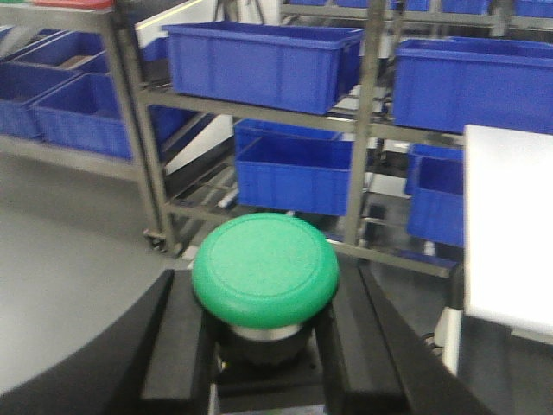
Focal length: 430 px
the green button located at (265,271) depth estimate (centimetres):
10
camera depth of the spot at (349,60) (centimetres):
108
depth margin the spot at (162,150) over the spot at (323,105) (centimetres):
45
